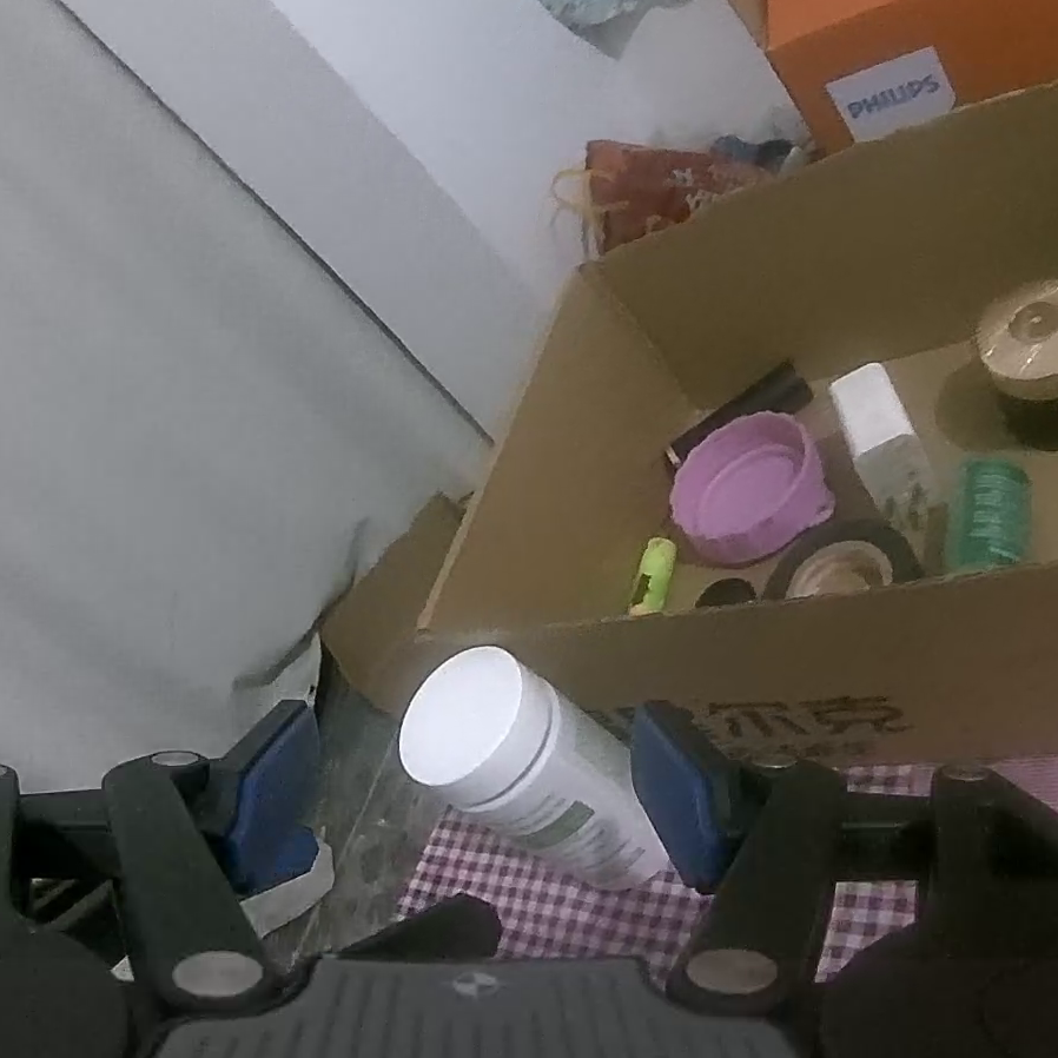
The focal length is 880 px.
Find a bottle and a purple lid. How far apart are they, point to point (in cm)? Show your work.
Bottle: pixel (520, 779), depth ≈ 26.1 cm
Purple lid: pixel (749, 490), depth ≈ 38.2 cm
Offset across the image ≈ 14.2 cm
Depth offset = 38.2 - 26.1 = 12.1 cm
Straight-line distance = sqrt(offset across the image^2 + depth offset^2) = sqrt(14.2^2 + 12.1^2) = 18.7 cm
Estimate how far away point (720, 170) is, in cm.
114.7
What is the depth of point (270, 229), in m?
1.216
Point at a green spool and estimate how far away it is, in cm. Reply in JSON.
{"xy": [991, 514], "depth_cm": 26.4}
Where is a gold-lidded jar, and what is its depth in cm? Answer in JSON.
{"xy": [1044, 343], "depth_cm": 27.2}
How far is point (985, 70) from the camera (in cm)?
51.7
